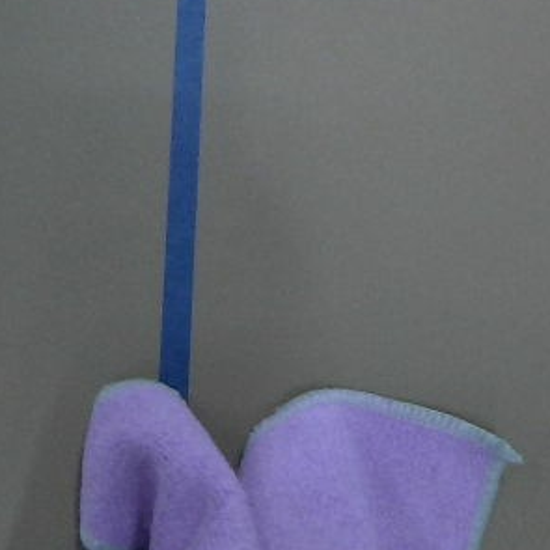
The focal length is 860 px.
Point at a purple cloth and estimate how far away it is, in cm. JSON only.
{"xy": [362, 495], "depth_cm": 27.6}
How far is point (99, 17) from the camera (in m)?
0.297
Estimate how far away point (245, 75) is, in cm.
30.1
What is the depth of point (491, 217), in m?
0.306
